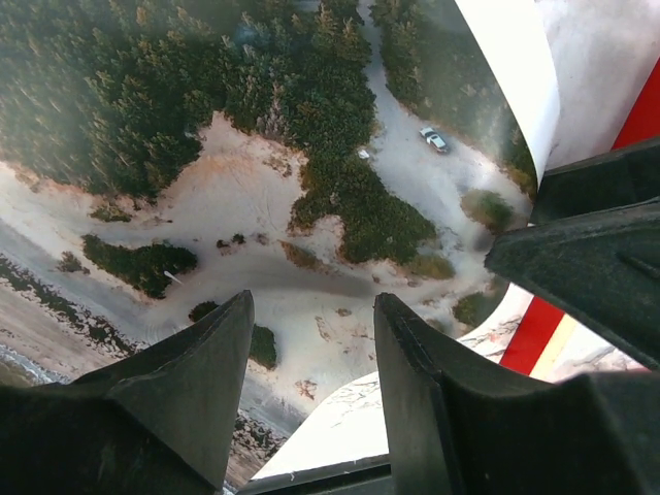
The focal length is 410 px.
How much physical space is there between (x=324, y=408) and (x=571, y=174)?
15.6 centimetres

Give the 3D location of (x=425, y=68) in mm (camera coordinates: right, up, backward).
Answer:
(30, 60, -132)

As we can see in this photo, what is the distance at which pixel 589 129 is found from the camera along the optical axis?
181 millimetres

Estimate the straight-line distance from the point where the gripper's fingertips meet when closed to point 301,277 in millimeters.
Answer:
12

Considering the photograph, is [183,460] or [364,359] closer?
[183,460]

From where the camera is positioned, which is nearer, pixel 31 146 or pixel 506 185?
pixel 31 146

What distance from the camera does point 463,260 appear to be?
0.182 meters

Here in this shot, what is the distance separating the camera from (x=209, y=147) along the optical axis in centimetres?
12.0

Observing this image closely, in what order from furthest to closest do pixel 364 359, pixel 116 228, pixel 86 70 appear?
pixel 364 359, pixel 116 228, pixel 86 70

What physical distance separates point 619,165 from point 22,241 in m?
0.201

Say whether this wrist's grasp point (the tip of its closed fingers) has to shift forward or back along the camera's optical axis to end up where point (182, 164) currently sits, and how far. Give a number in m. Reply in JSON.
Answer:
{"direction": "back", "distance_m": 0.030}

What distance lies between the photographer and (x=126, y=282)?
130 mm

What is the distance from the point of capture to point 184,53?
0.106 meters

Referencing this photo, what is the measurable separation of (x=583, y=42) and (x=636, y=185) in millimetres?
60

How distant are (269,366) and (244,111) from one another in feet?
0.340

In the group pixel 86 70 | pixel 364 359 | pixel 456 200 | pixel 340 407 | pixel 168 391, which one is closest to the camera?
pixel 168 391

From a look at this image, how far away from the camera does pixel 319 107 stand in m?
0.126

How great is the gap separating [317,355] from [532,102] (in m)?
0.136

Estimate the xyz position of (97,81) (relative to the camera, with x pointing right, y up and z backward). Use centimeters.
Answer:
(-6.0, 4.3, -10.2)

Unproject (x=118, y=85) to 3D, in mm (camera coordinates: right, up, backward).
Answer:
(-56, 43, -104)

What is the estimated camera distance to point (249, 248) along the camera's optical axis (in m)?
0.140

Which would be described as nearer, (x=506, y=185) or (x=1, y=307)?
(x=1, y=307)

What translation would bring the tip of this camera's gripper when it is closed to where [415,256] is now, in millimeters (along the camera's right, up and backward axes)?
(41, 17, -21)

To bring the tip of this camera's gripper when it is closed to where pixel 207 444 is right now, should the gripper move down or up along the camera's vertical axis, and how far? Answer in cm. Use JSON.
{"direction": "down", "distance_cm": 2.5}

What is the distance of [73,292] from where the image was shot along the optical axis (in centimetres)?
12.6

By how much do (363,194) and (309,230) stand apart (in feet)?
0.077

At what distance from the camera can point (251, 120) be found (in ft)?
0.394
